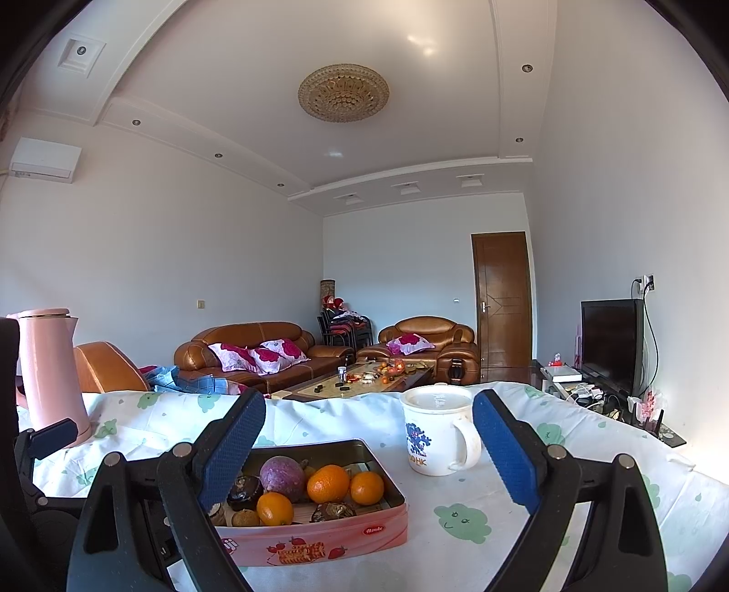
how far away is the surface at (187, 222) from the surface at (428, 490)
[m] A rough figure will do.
roughly 3.3 metres

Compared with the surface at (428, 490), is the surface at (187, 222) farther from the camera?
Yes.

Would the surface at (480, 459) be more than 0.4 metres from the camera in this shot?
No.

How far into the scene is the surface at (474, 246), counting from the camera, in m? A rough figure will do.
About 4.1 metres.

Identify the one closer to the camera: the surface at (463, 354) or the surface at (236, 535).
The surface at (236, 535) is in front.

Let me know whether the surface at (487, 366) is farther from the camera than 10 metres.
No.

